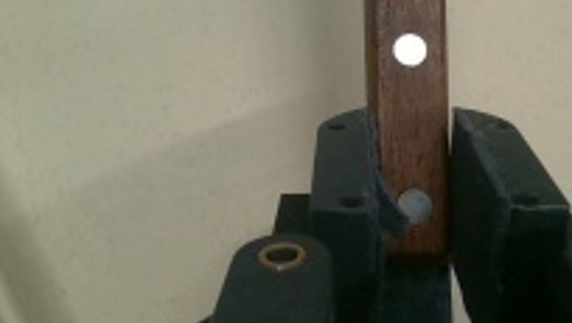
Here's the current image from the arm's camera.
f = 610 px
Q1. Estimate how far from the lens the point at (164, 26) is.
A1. 0.130m

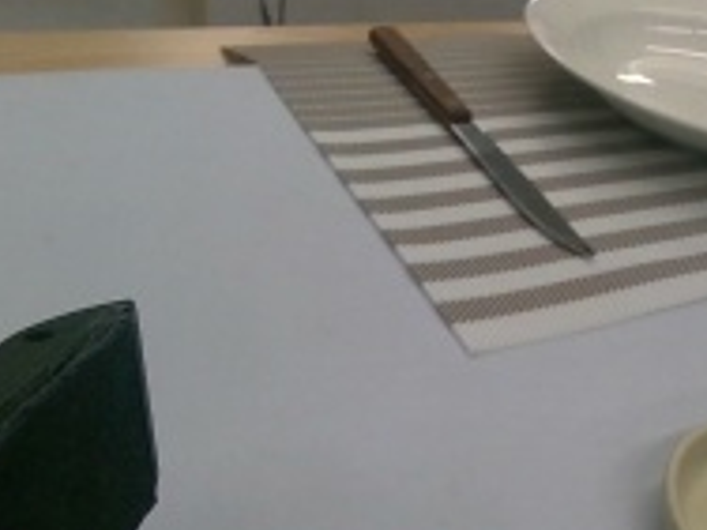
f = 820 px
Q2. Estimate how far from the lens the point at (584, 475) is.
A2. 0.219m

